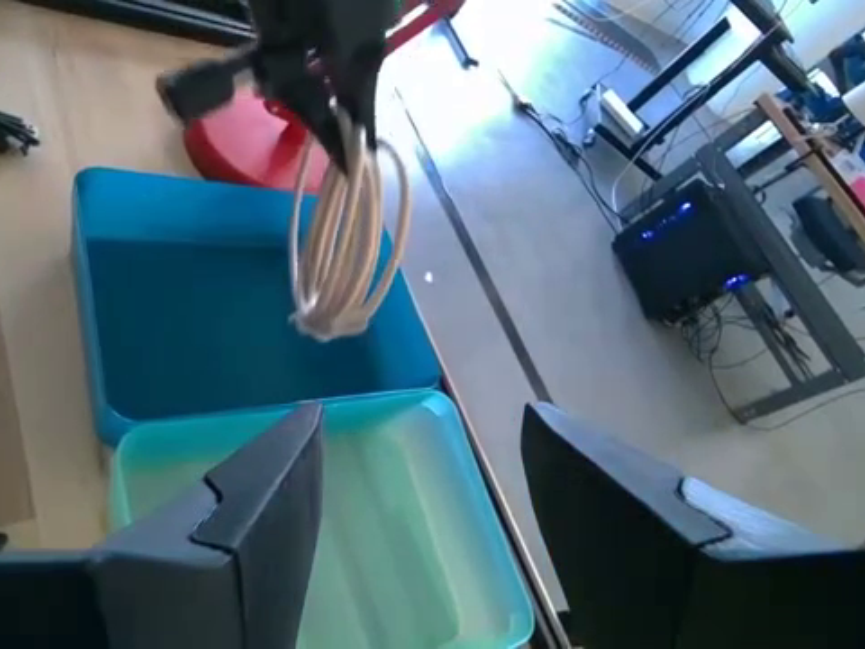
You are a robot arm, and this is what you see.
Operator: Tell me if the gripper is on the right or left side of the blue bin near (x=199, y=350) as shown in the photo.
Robot: right
Operator: Which direction, right or left, gets the blue bin near (x=199, y=350) over to the teal bin near (x=415, y=583)?
Robot: right
Operator: To drag the teal bin near (x=415, y=583) across to the blue bin near (x=199, y=350), does it go up or down in the image?
Robot: up
